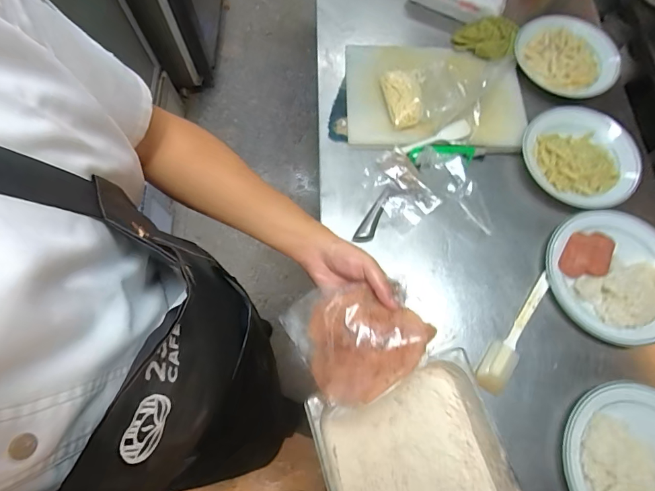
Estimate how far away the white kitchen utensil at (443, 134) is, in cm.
76.7
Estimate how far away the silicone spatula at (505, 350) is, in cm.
65.6
